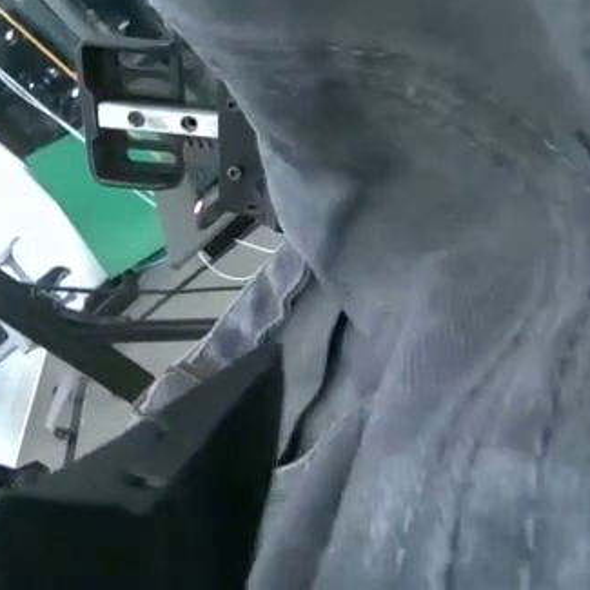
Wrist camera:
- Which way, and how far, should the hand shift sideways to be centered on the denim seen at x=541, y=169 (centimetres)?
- From here, 1.3cm right.
